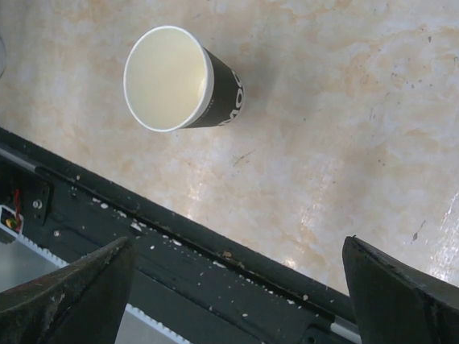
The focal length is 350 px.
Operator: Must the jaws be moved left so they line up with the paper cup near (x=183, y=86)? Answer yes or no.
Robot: Yes.
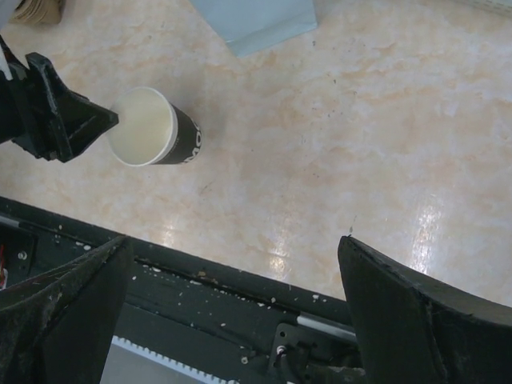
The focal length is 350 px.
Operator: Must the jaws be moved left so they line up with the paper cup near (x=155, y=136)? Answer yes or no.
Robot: Yes.
